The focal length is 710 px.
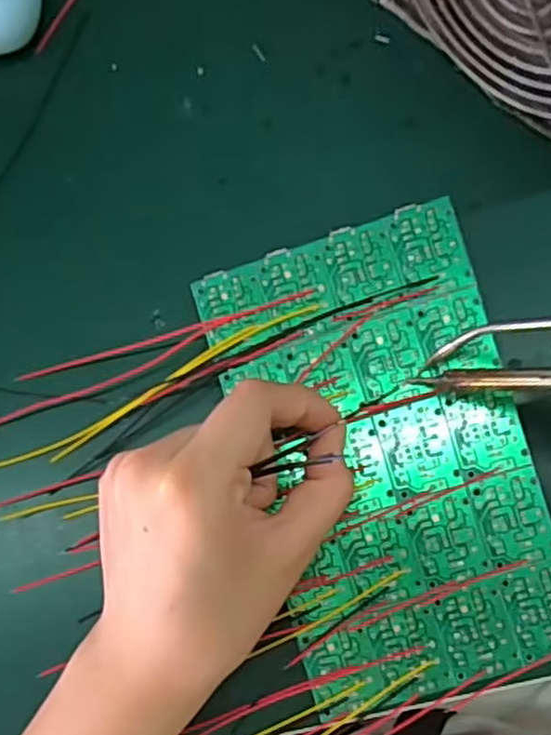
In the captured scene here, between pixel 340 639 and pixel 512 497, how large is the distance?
8.3cm

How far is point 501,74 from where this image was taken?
0.943ft

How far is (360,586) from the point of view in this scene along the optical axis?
10.10 inches

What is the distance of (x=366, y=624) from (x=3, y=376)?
0.589ft

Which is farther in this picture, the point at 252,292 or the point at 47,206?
the point at 47,206

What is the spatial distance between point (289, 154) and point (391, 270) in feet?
0.23

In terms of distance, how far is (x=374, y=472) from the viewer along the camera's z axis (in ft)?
0.87

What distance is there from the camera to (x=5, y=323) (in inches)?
11.98

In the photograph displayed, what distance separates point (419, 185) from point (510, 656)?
188 millimetres

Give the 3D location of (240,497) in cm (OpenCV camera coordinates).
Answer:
(-1.1, 4.1, 21.8)

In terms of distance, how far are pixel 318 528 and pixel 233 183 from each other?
149 millimetres

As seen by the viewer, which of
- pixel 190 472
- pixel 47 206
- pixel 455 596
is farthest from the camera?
pixel 47 206

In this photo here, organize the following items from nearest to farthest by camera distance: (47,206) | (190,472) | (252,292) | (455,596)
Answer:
1. (190,472)
2. (455,596)
3. (252,292)
4. (47,206)

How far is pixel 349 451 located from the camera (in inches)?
10.53

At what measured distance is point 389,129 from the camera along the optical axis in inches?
12.09

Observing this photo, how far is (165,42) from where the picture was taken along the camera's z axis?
0.32 meters

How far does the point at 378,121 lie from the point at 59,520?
0.21 m

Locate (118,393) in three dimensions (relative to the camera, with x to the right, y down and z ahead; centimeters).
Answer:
(-6.4, 1.2, 29.3)

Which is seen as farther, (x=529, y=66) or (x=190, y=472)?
(x=529, y=66)

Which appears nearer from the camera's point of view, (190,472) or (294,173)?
(190,472)

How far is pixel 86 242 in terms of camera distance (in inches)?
12.15

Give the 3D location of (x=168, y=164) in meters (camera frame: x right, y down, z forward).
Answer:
(-0.044, -0.080, 0.312)

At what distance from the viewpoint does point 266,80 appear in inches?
12.35
